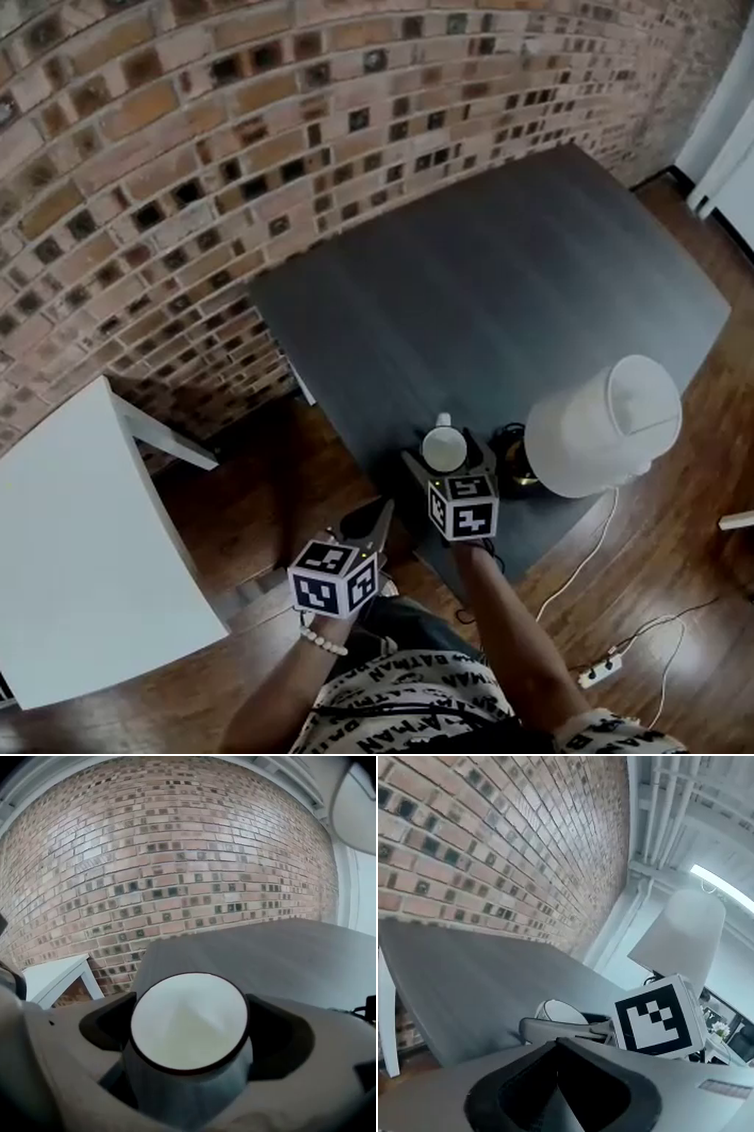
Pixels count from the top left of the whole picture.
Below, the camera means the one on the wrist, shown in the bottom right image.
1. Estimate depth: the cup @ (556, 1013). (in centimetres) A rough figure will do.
The camera is 22 centimetres from the cup @ (556, 1013).
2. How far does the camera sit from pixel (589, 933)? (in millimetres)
Pixel (589, 933) sits about 2528 millimetres away.
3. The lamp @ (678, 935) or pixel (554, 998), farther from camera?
Pixel (554, 998), by depth.
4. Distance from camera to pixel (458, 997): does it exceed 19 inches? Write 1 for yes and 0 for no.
0
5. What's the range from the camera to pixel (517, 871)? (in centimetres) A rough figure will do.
Its depth is about 67 centimetres.
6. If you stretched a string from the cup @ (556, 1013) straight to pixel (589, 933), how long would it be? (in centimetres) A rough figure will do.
Close to 235 centimetres.
